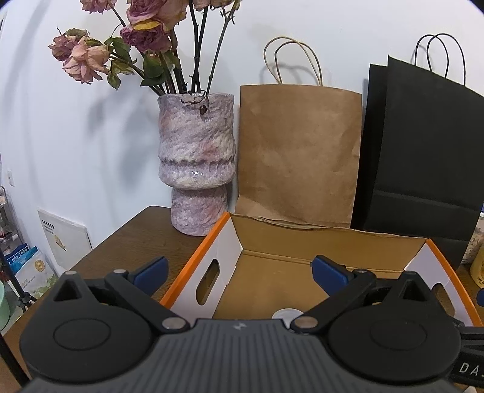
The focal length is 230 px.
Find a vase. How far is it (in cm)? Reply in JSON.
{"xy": [197, 142], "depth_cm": 31.3}
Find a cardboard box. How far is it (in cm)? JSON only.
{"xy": [254, 262], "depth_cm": 32.9}
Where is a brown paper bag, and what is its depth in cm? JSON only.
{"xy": [299, 135], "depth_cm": 33.2}
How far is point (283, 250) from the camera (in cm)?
33.3
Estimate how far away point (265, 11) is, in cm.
30.5
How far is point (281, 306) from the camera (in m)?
0.25
